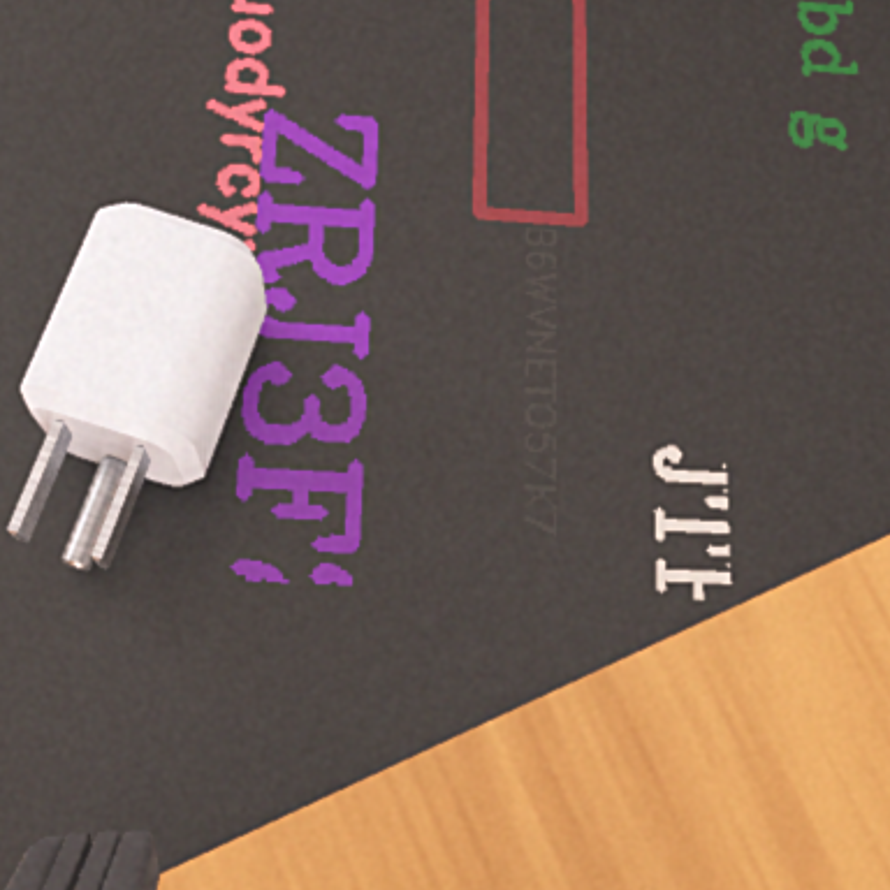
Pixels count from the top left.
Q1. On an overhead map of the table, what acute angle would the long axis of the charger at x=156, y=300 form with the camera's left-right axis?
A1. 73 degrees.

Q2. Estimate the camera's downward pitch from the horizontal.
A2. 71 degrees.

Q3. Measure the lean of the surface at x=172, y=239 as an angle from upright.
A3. 89 degrees.

